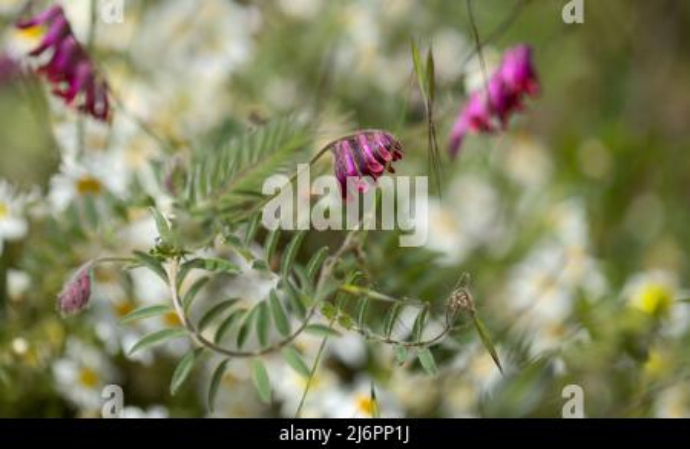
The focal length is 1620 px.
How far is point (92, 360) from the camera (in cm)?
55.6
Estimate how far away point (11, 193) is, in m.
0.565
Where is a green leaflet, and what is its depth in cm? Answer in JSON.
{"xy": [158, 339], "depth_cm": 46.8}
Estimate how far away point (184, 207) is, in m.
0.503
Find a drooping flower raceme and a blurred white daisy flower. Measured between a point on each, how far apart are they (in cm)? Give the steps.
Drooping flower raceme: at (497, 97), depth ≈ 52.7 cm
Blurred white daisy flower: at (88, 178), depth ≈ 56.5 cm
Gap in the image plane ≈ 14.2 cm
Depth gap = 56.5 - 52.7 = 3.8 cm
Total distance = sqrt(gap in the image plane^2 + depth gap^2) = sqrt(14.2^2 + 3.8^2) = 14.7 cm
